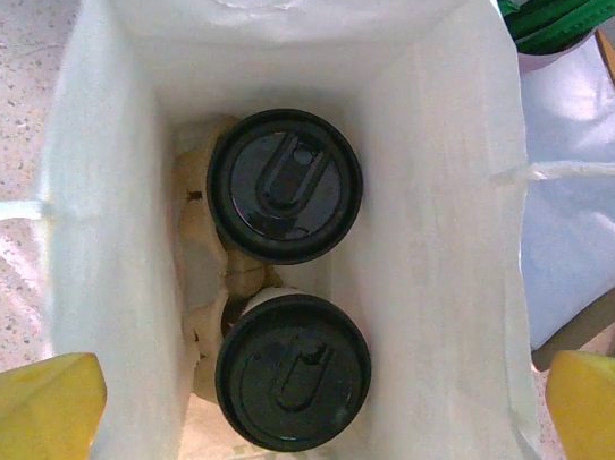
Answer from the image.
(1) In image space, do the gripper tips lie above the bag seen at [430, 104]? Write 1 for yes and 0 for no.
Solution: 0
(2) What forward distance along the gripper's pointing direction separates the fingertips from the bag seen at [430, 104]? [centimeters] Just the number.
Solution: 10.2
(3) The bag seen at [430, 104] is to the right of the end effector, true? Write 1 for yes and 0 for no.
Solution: 1
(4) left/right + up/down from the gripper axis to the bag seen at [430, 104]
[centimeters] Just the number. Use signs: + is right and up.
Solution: (4.1, 3.4)
